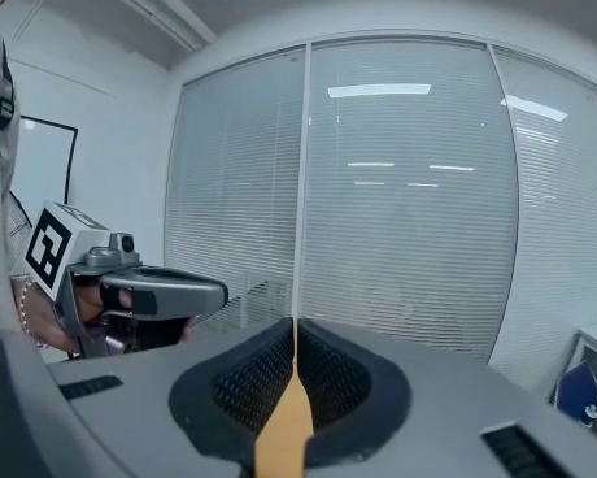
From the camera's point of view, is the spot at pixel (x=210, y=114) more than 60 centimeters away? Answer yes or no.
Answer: yes
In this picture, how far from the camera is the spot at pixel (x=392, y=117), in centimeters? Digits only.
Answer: 83.7
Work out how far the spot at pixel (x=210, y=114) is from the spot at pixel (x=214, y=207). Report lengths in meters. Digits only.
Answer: 0.704
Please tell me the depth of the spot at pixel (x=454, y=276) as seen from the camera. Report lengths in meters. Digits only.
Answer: 0.797
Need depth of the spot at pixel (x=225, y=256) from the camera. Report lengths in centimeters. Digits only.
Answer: 121.0
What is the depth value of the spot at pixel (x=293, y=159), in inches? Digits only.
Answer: 40.3
